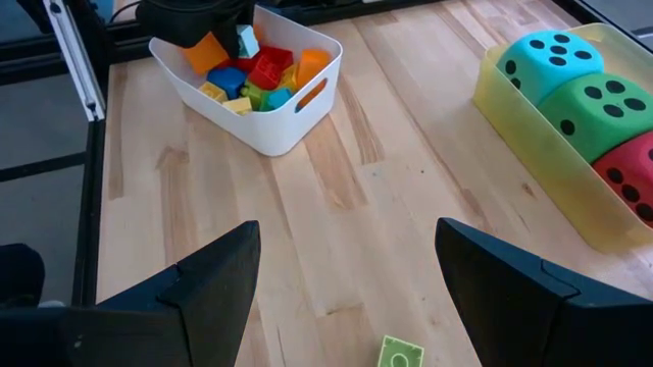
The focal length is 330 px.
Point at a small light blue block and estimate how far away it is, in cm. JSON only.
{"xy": [248, 42], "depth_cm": 38.3}
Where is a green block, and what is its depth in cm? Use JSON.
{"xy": [395, 348], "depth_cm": 25.9}
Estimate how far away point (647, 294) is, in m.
0.300
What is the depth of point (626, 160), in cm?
28.9
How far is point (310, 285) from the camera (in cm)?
30.6
